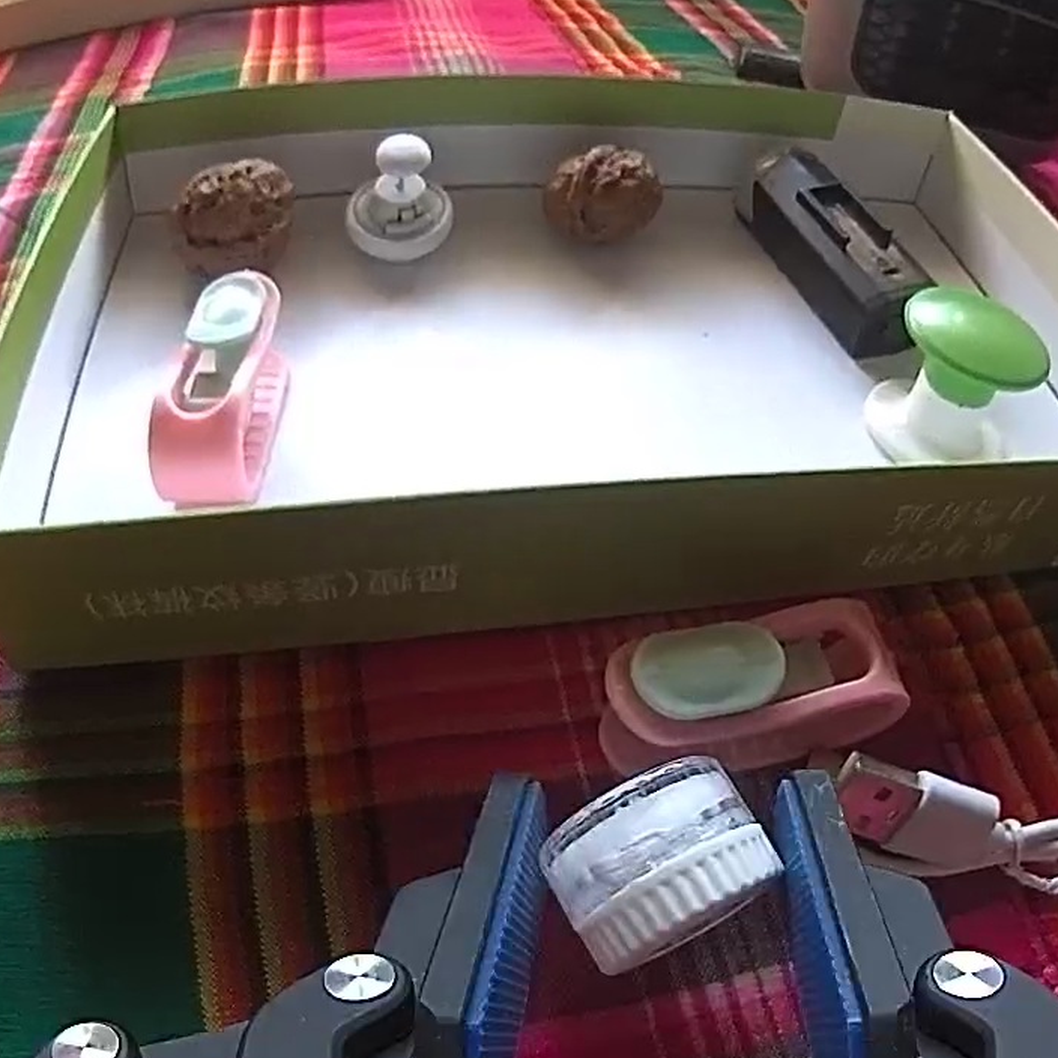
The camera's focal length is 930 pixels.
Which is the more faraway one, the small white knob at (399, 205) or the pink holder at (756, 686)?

The small white knob lies farther out.

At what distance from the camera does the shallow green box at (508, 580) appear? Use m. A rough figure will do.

Looks like 0.14m.

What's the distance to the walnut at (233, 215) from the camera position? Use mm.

About 178mm.

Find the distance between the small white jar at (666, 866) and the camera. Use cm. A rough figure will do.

10cm.

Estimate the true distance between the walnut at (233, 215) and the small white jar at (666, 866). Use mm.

roughly 164mm

